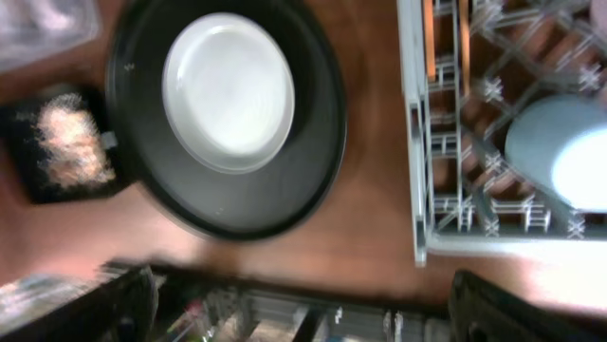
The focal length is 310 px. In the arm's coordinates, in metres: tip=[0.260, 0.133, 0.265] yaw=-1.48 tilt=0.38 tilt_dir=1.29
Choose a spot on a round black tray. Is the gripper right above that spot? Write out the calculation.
Round black tray: pixel (239, 207)
Where the gripper would land: (389, 135)
Gap right in the picture ~ -0.202 m
Gap up in the picture ~ -0.120 m
Picture right, in the arm's axes = (cos(yaw), sin(yaw)) = (cos(-1.48), sin(-1.48)) = (0.091, -0.996)
Picture up, in the arm's axes = (-sin(yaw), cos(yaw)) = (0.996, 0.091)
Move = gap right * picture right + gap up * picture up = -0.202 * (0.091, -0.996) + (-0.120) * (0.996, 0.091) = (-0.138, 0.190) m
Target = tip + move = (0.260, 0.133) + (-0.138, 0.190) = (0.122, 0.323) m
Length of the move = sqrt((-0.138)**2 + 0.190**2) = 0.235 m
Lined up (within 0.02 m)? 0.235 >= 0.02, so no
